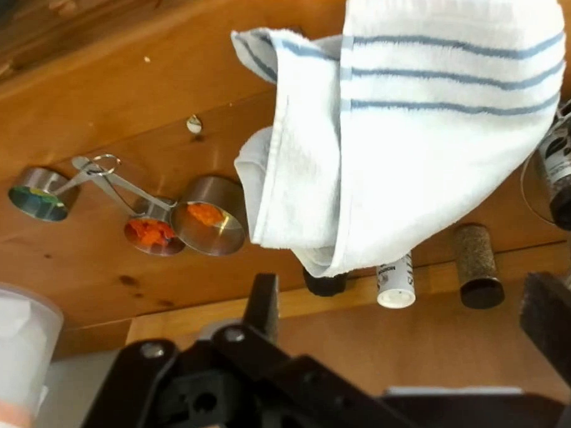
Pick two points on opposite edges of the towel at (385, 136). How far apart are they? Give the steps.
True size: about 23.1 cm
Edges: (247, 141), (545, 132)
Apparent size = sqrt((545 - 247)^2 + (141 - 132)^2) = 298 px
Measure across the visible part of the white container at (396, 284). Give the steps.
True size: about 3.7 cm
Edges: (377, 284), (413, 280)
Apparent size = sqrt((413 - 377)^2 + (284 - 280)^2) = 36 px
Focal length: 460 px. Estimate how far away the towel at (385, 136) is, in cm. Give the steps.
Distance = focal length * true size / apparent size = 460 * 23.1 / 298 = 35.7 cm
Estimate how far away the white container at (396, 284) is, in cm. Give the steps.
Distance = focal length * true size / apparent size = 460 * 3.7 / 36 = 47.3 cm
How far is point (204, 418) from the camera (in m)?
0.114
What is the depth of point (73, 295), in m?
0.720
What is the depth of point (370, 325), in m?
0.612
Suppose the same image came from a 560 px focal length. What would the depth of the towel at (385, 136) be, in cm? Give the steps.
Distance = focal length * true size / apparent size = 560 * 23.1 / 298 = 43.4 cm
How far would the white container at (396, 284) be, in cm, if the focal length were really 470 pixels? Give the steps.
Distance = focal length * true size / apparent size = 470 * 3.7 / 36 = 48.3 cm
